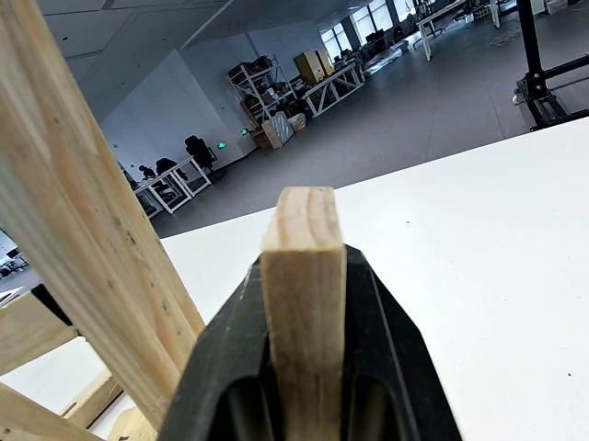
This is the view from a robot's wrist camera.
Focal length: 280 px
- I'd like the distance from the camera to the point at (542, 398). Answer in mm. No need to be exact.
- 126 mm
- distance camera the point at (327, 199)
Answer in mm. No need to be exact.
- 71 mm
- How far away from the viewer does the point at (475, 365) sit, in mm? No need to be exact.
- 151 mm
